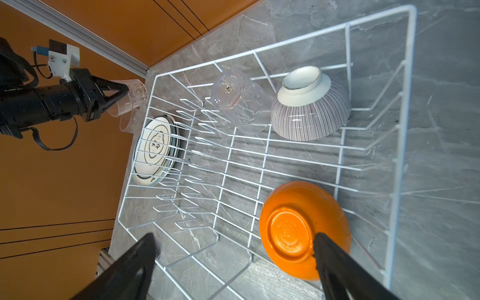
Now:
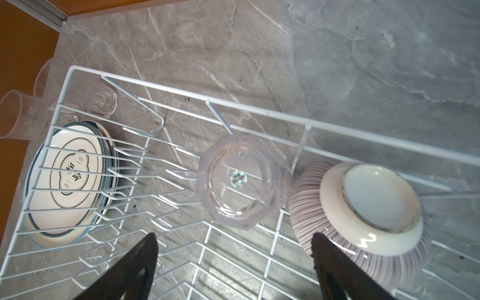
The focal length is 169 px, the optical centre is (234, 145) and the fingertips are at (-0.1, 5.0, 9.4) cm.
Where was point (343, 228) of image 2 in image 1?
[287, 101]
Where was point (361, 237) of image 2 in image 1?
[295, 99]
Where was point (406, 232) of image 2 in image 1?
[319, 86]
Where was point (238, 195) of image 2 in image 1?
[230, 96]
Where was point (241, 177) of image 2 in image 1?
[230, 87]
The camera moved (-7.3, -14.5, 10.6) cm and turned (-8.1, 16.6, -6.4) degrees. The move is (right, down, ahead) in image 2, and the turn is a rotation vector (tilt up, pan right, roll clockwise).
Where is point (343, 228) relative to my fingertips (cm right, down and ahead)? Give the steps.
In image 1: (287, 101)
Lens distortion: small, but non-square pixels can throw off triangulation
Depth ≈ 12.7 cm
Right of the camera ≈ 8.3 cm
Down from the camera ≈ 5.9 cm
From the fingertips = (right, down, depth) - fingertips = (8.3, 5.9, 12.7) - (-0.1, 5.0, 9.4) = (8.4, 0.9, 3.3) cm
If I closed now, would that point be between the fingertips? no
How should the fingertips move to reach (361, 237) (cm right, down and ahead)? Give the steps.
In image 1: (295, 99)
Lens distortion: small
Corrected for the turn = (295, 99) rotated by (8.1, -16.6, 6.4) degrees = (251, 80)
Parallax in y = 80 - 237 = -157 px
Pixels from centre = 80 - 145 = -65 px
Depth = (focal length · move down - pixels from centre · move ahead) / parallax = (169 · (-14.5) - (-65) · 10.6) / (-157) = (-2450.5 - (-689)) / (-157) = -1761.5 / (-157) = 11.2 cm
Right of the camera ≈ 8.5 cm
Down from the camera ≈ 5.8 cm
From the fingertips = (right, down, depth) - fingertips = (8.5, 5.8, 11.2) - (-0.1, 5.0, 9.4) = (8.6, 0.8, 1.8) cm
If I closed now, would that point be between the fingertips? no
